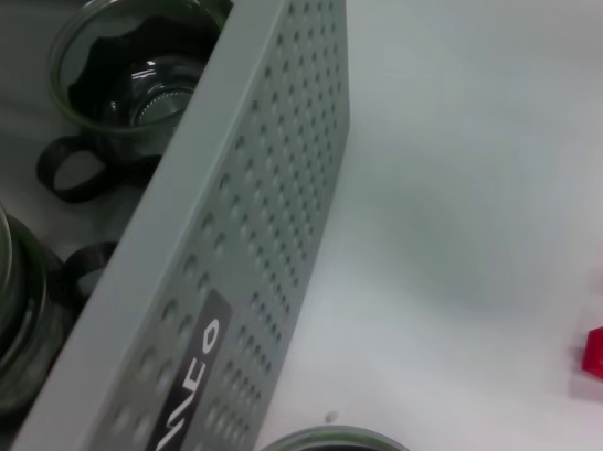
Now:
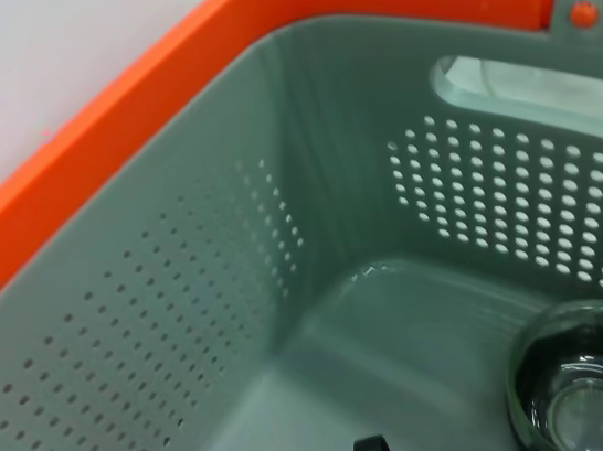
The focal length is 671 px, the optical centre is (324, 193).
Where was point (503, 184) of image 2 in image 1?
out of view
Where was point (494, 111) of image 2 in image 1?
out of view
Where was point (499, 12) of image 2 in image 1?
out of view
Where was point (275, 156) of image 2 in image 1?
out of view
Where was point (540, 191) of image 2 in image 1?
out of view
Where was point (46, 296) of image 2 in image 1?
out of view
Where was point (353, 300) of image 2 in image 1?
out of view
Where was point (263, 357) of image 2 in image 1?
out of view
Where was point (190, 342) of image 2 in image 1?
out of view
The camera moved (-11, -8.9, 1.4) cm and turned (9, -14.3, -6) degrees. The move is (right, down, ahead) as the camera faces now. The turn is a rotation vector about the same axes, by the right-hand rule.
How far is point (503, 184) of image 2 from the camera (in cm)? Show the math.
Same point in image 1: out of view, so can't triangulate
Estimated depth ~ 29.7 cm
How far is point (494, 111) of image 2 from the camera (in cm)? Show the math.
Same point in image 1: out of view, so can't triangulate
Estimated depth ~ 26.8 cm
